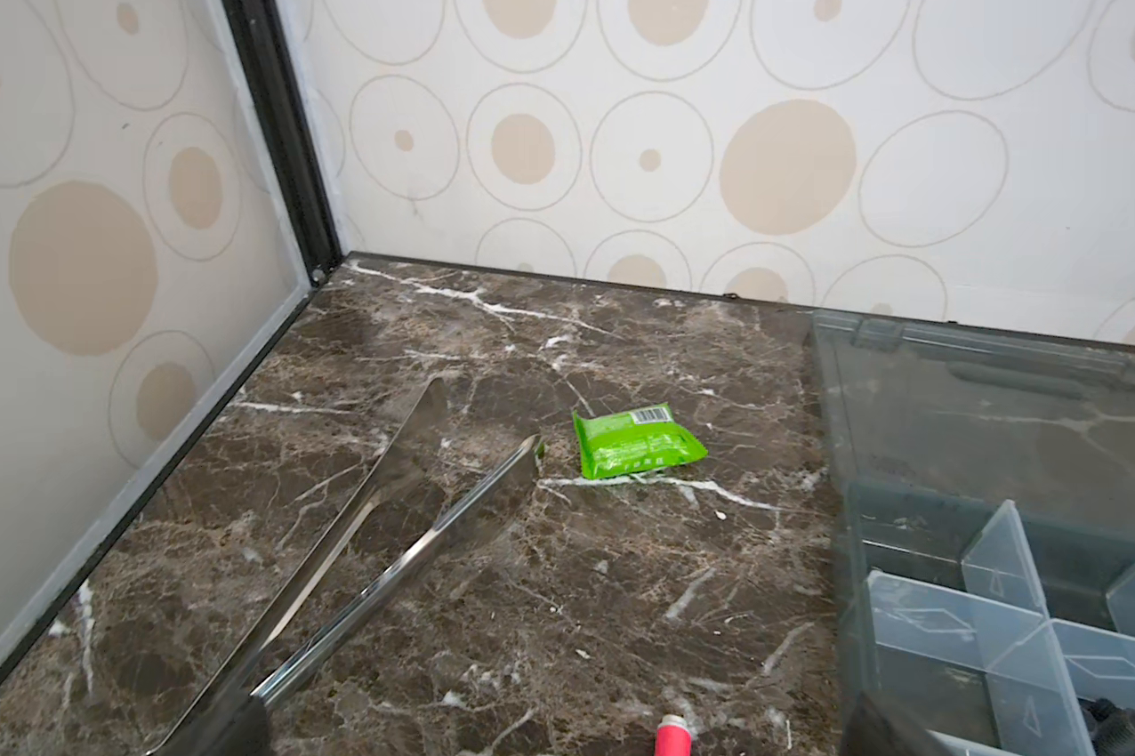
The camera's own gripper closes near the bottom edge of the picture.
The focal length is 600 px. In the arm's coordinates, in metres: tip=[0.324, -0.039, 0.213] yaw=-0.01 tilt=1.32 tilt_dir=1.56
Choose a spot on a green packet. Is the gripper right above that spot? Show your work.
Green packet: pixel (636, 445)
Spot straight below the gripper: below the image
Error right in the image ≈ 0.062 m
Error up in the image ≈ 0.235 m
Image right, in the arm's axes = (cos(yaw), sin(yaw)) = (cos(-0.01), sin(-0.01)) = (1.000, -0.010)
Image up, in the arm's axes = (-sin(yaw), cos(yaw)) = (0.010, 1.000)
Move = error right × image right + error up × image up = 0.062 × (1.000, -0.010) + 0.235 × (0.010, 1.000) = (0.064, 0.234) m
Target = tip + move = (0.324, -0.039) + (0.064, 0.234) = (0.388, 0.195) m
Length of the move = √(0.064² + 0.234²) = 0.243 m
Lined up (within 0.02 m)? 0.243 ≥ 0.02, so no
